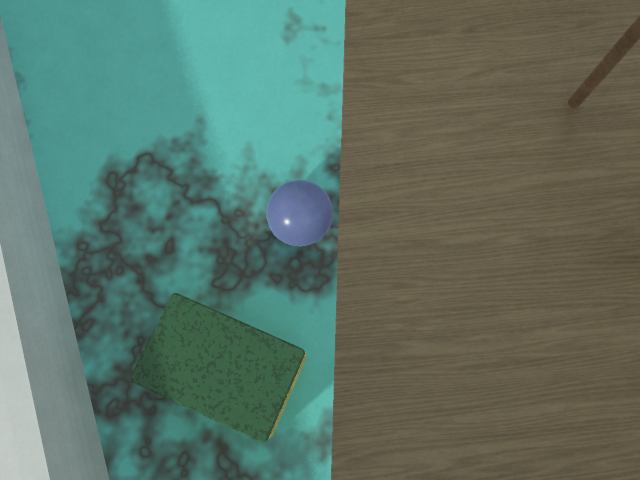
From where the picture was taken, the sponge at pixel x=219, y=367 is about 33.2 centimeters away.
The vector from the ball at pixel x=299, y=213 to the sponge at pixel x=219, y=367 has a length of 10.2 centimeters.
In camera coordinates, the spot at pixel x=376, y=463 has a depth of 112.1 centimeters.
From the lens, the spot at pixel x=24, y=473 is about 28.5 centimeters away.
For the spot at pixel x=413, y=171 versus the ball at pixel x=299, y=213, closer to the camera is the ball at pixel x=299, y=213.
